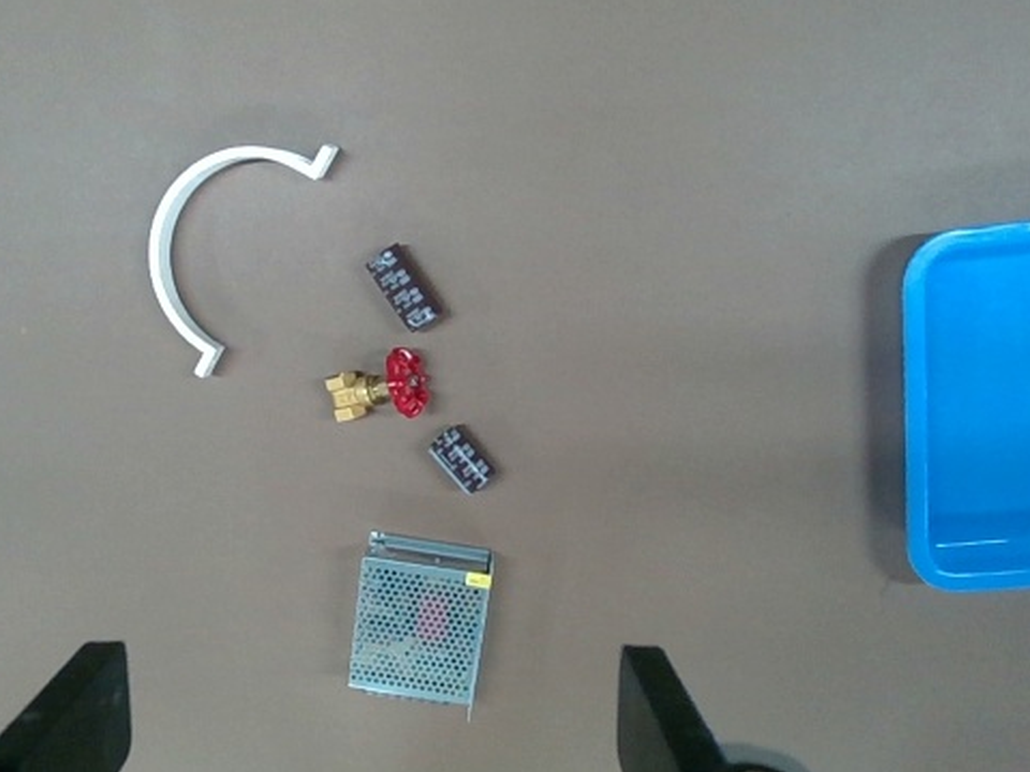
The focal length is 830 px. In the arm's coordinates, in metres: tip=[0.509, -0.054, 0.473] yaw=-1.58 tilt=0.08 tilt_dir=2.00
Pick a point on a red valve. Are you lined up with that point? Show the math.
Red valve: pixel (406, 378)
Going straight down, the gripper lands at: (460, 381)
Gap right in the image ≈ -0.037 m
Gap up in the image ≈ 0.008 m
Image right, in the arm's axes = (cos(yaw), sin(yaw)) = (cos(-1.58), sin(-1.58)) = (-0.009, -1.000)
Image up, in the arm's axes = (-sin(yaw), cos(yaw)) = (1.000, -0.009)
Move = gap right × image right + gap up × image up = -0.037 × (-0.009, -1.000) + 0.008 × (1.000, -0.009) = (0.008, 0.037) m
New position = tip + move = (0.509, -0.054) + (0.008, 0.037) = (0.517, -0.017) m
Distance to move = √(0.008² + 0.037²) = 0.038 m
Lined up (within 0.02 m)? 0.038 ≥ 0.02, so no
